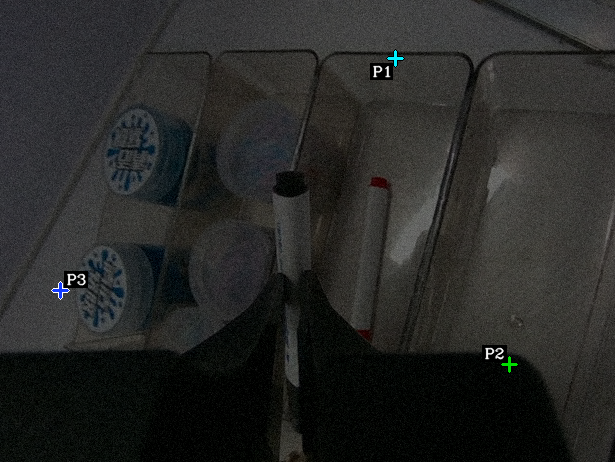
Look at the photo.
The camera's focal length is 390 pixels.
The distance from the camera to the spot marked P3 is 41 cm.
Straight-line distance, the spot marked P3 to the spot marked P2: 47 cm.
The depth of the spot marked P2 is 3 cm.
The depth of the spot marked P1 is 18 cm.
